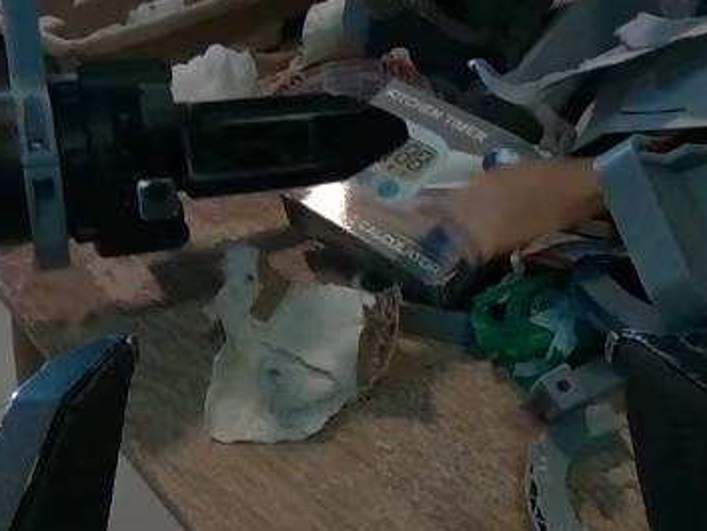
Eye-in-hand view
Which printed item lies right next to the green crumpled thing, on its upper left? The box labelled as a calculator
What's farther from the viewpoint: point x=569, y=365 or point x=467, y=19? point x=467, y=19
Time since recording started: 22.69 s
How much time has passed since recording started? 22.69 s
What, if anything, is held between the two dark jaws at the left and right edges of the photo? Nothing
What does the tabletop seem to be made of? It seems to be made of wood or a wood-look board.
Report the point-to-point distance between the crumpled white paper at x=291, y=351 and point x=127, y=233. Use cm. 6.5 cm
